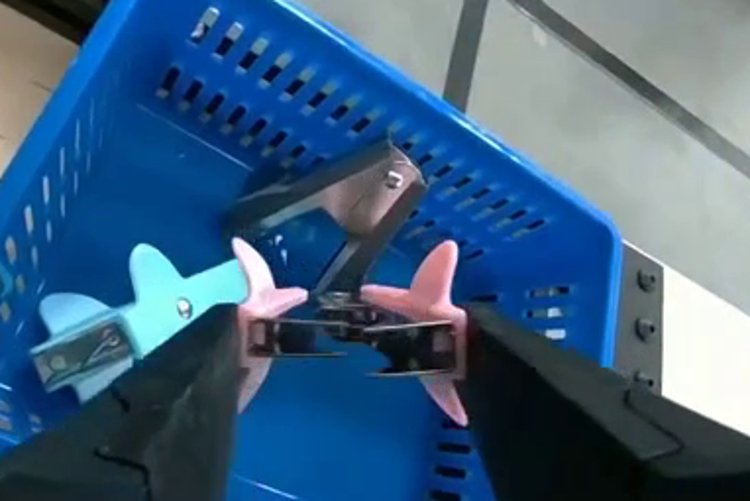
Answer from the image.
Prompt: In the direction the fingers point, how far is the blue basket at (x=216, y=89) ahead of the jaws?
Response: About 0.08 m

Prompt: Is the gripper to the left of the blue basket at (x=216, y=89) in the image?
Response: No

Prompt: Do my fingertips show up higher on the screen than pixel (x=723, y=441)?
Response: Yes

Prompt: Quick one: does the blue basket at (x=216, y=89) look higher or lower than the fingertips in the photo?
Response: Higher

